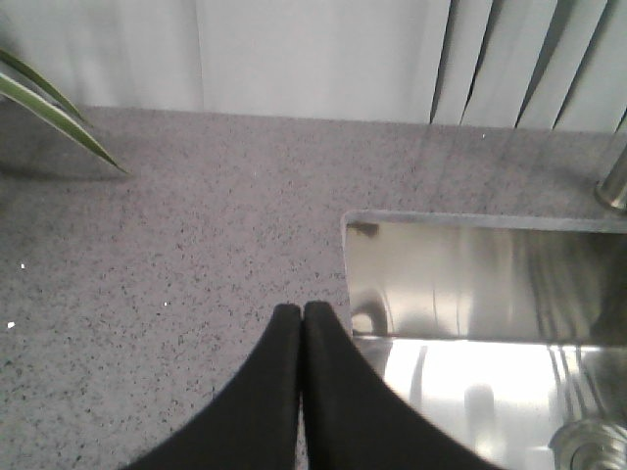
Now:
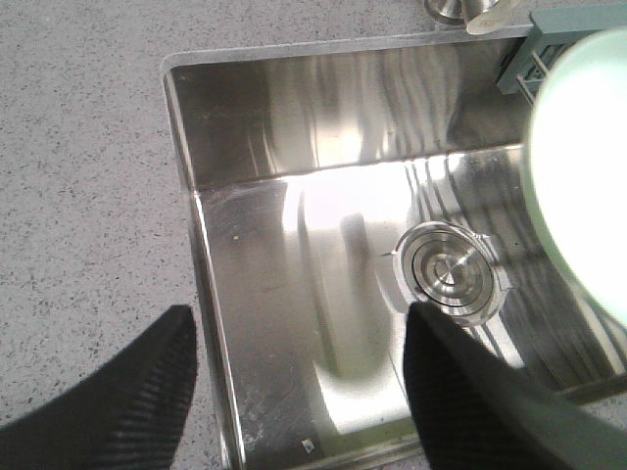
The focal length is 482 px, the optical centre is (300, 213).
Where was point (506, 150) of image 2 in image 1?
out of view
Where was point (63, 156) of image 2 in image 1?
[253, 283]
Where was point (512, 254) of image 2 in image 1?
out of view
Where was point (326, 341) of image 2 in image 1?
out of view
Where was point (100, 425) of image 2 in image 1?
on the gripper
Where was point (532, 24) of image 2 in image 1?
out of view
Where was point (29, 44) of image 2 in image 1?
[239, 189]
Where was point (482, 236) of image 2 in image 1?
out of view
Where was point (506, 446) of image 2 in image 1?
on the gripper
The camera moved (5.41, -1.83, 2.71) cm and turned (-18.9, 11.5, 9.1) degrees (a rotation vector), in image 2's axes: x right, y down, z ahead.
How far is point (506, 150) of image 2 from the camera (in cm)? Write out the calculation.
Same point in image 1: out of view, so can't triangulate
Estimated depth ≈ 68.4 cm
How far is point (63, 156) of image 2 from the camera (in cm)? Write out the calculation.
Same point in image 1: (253, 283)
Lens distortion: small
With the camera's turn undone = (253, 283) rotated by (18.9, -11.5, -9.1) degrees = (150, 137)
Parallax in x = 150 − 63 = 87 px
Pixels from centre = 150 − 300 = -150 px
Depth = (focal length × move right − pixels from centre × move ahead) / parallax = (482 × 5.41 − (-150) × 2.71) / 87 = (2607.62 − (-406.5)) / 87 = 3014.12 / 87 = 34.6 cm
